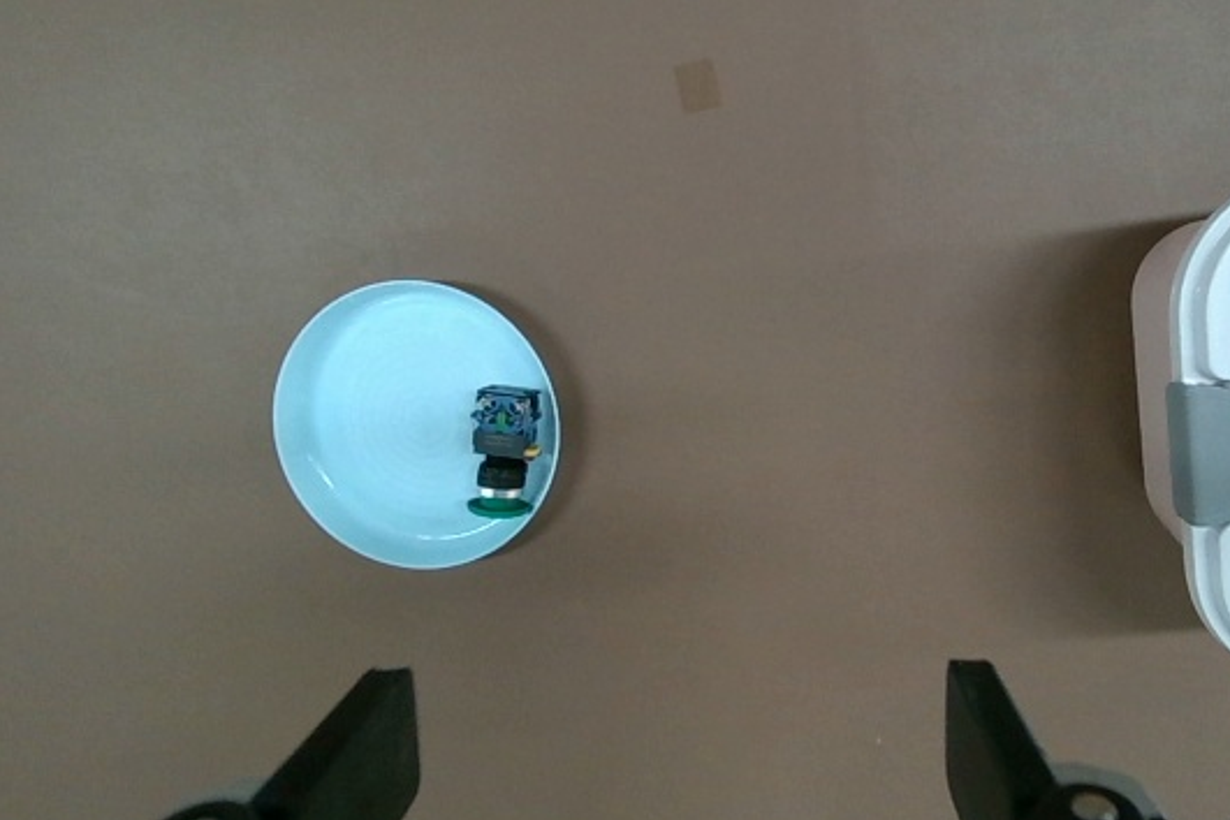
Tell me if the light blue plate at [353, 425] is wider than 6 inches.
Yes
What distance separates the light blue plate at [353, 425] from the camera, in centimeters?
58
